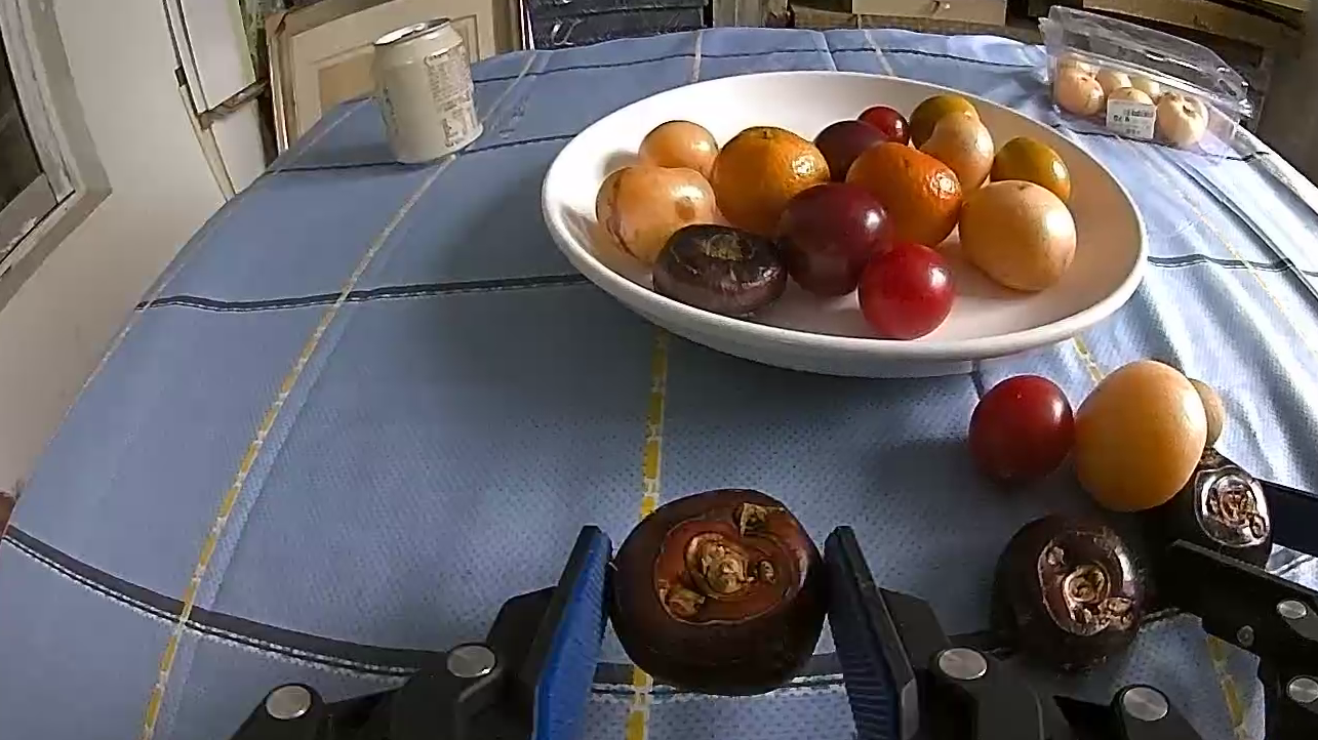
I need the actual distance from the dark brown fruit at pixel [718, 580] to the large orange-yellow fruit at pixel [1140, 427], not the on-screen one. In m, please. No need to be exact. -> 0.12 m.
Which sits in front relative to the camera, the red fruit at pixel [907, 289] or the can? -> The red fruit.
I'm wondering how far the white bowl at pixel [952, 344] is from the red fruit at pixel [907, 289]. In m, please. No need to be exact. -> 0.03 m.
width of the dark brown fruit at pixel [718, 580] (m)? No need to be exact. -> 0.04 m.
